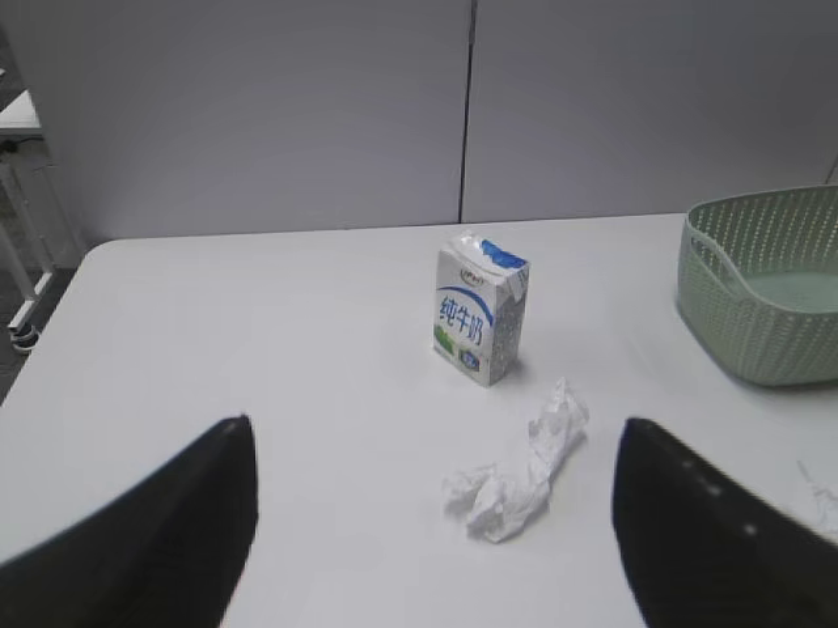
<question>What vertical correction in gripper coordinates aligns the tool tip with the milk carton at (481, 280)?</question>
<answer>3.3 in down</answer>
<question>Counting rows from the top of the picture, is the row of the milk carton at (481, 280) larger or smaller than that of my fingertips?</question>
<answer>smaller</answer>
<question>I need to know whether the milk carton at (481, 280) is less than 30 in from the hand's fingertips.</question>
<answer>yes</answer>
